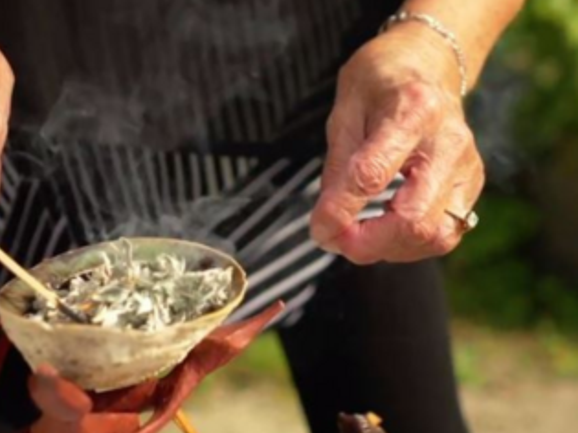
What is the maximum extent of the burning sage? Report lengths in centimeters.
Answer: 10.4 centimetres
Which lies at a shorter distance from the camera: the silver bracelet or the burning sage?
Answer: the burning sage
